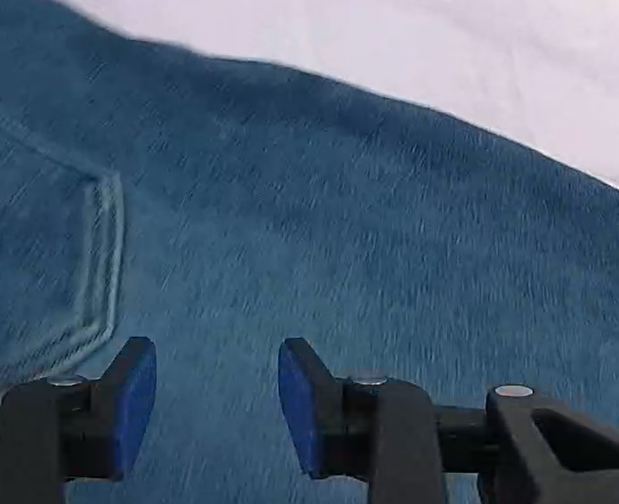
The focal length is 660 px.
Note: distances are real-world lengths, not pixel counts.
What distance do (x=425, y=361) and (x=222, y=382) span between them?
3.75 inches

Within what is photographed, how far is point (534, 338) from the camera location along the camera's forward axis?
332mm

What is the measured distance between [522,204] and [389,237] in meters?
0.102

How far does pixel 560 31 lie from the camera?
47.1 cm

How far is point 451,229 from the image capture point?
33.8 cm

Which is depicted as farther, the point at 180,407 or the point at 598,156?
the point at 598,156

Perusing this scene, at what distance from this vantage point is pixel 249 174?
1.027 ft

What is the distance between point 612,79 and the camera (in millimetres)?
465

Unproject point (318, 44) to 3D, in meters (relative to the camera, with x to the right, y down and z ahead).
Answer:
(0.007, -0.122, 0.383)

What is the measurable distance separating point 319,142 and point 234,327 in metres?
0.112

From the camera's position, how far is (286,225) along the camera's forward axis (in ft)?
0.994

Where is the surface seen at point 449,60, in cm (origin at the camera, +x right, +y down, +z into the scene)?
(9.2, -12.2, 41.3)

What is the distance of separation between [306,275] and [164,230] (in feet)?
0.214

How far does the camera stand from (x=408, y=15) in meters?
0.421

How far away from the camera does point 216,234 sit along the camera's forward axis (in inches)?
11.54

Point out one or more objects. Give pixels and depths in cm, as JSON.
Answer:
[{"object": "pants", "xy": [215, 223], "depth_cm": 29.6}]
